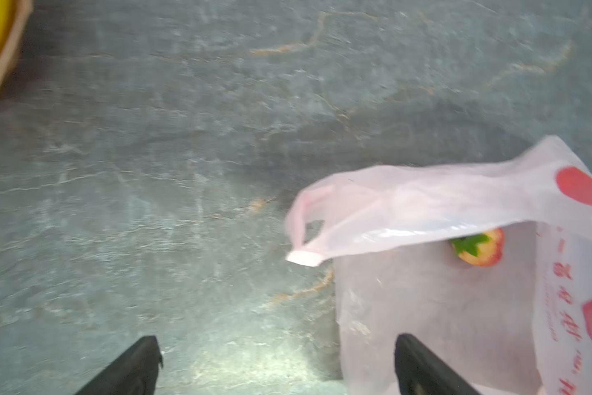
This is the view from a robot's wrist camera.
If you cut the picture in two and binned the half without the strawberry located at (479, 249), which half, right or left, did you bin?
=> left
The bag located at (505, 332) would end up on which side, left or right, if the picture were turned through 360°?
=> right
